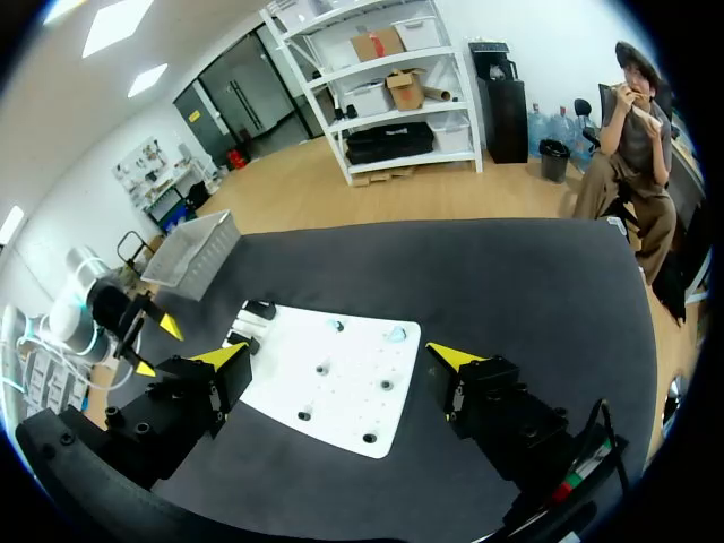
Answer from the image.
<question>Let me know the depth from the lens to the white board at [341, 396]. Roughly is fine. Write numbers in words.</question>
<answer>Two hundred thirty-nine millimetres</answer>
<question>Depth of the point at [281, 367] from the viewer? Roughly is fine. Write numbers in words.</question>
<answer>Two hundred ninety millimetres</answer>
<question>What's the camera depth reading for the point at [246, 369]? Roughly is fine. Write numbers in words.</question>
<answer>Ninety-nine millimetres</answer>
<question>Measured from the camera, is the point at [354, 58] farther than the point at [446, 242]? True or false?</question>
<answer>True</answer>
